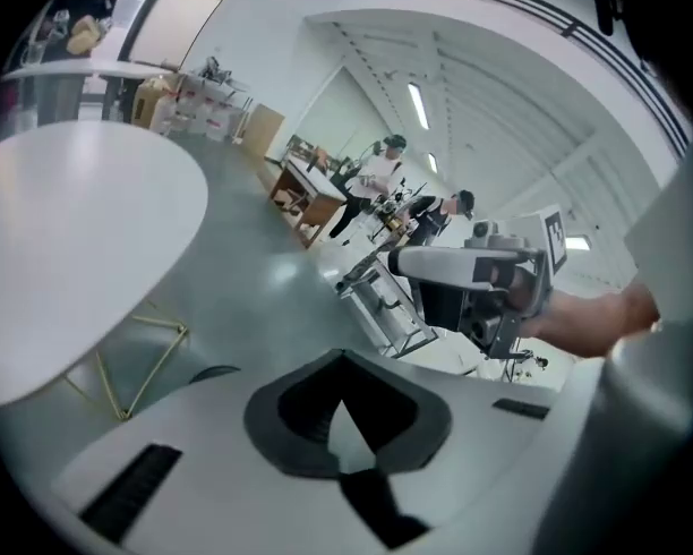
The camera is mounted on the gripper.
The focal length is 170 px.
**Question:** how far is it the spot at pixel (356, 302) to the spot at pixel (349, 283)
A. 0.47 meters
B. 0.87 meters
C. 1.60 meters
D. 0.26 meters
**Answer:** A

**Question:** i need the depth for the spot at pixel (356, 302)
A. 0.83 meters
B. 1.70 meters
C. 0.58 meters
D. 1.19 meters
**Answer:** B

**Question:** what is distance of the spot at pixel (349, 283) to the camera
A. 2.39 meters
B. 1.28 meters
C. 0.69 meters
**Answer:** B

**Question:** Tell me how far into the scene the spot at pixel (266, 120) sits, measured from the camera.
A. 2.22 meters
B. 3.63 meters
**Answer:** A

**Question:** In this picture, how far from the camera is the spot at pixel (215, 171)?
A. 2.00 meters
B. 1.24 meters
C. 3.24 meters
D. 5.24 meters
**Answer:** B

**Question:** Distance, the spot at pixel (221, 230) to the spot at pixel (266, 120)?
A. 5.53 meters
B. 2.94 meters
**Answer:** B

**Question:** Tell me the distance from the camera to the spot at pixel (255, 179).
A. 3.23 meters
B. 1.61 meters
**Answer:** B

